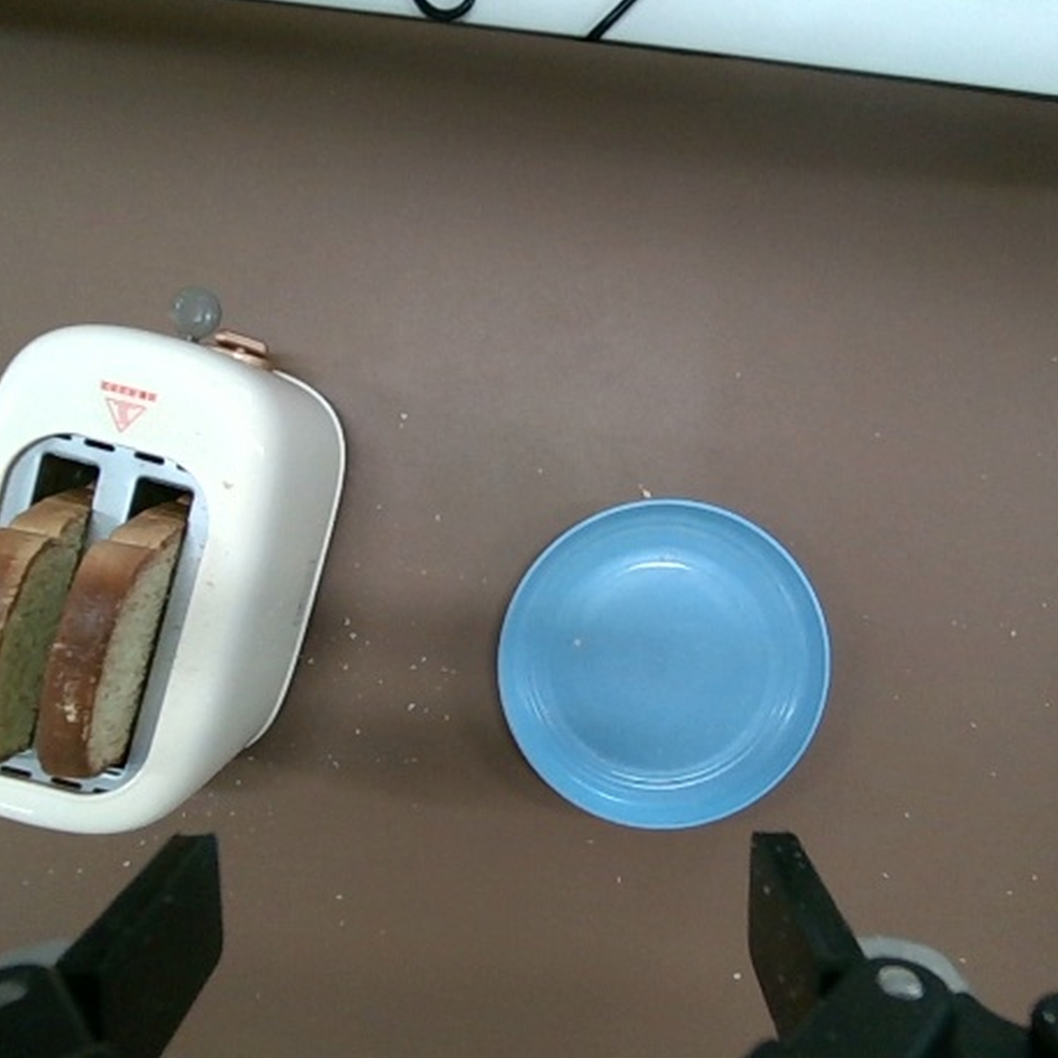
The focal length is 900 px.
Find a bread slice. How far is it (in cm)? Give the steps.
Pixel: (103, 651)
Opposite edges: (69, 776), (138, 514)
Apparent size = √((138 − 69)² + (776 − 514)²) = 271 px
Actual size ≈ 10.5 cm
Distance = focal length × actual size ÷ apparent size = 900 × 10.5 ÷ 271 = 34.9 cm
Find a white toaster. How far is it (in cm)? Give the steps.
Pixel: (144, 420)
Opposite edges: (40, 826), (163, 336)
Apparent size = √((163 − 40)² + (826 − 336)²) = 505 px
Actual size ≈ 21.7 cm
Distance = focal length × actual size ÷ apparent size = 900 × 21.7 ÷ 505 = 38.7 cm
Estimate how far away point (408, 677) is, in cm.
55.0
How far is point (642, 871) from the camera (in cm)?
56.2
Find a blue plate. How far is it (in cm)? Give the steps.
Pixel: (663, 665)
Opposite edges: (498, 664), (827, 664)
Apparent size = 827 − 498 = 329 px
Actual size ≈ 19.8 cm
Distance = focal length × actual size ÷ apparent size = 900 × 19.8 ÷ 329 = 54.2 cm
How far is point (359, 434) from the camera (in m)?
0.543
